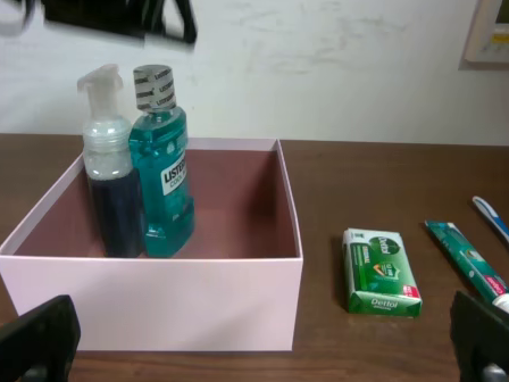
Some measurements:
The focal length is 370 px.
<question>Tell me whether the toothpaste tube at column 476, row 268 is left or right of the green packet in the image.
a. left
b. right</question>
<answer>b. right</answer>
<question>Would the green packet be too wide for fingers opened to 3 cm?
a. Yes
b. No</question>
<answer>a. Yes</answer>
